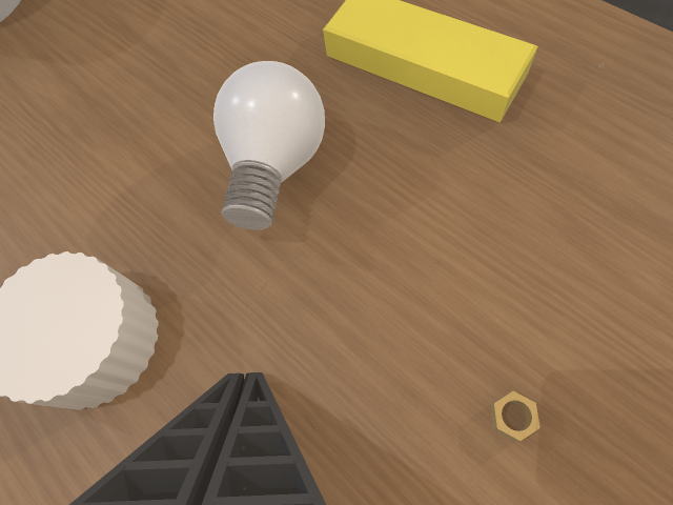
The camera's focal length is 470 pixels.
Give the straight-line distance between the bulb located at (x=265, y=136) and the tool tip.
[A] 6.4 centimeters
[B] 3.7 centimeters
A
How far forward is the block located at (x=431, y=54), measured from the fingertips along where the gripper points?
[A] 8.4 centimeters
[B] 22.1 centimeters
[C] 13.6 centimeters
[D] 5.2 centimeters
D
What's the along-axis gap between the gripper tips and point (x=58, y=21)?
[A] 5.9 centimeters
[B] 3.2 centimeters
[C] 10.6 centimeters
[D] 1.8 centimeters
C
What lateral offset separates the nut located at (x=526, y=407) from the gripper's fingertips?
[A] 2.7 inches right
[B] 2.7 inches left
A
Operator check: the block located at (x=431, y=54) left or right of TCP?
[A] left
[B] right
B
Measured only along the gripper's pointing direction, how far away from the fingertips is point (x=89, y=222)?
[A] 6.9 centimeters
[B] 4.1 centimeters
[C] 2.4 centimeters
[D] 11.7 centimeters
B
